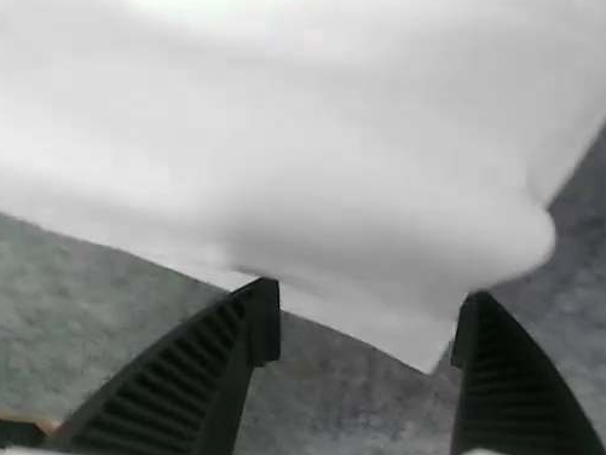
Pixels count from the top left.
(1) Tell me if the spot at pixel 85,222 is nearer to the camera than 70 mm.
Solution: No
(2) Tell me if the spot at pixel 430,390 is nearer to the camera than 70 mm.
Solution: No
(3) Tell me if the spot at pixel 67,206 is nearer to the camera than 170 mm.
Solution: Yes
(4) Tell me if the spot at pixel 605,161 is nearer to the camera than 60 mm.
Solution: No
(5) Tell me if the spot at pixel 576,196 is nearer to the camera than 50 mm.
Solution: No
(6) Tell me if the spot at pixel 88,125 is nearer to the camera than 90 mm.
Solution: No
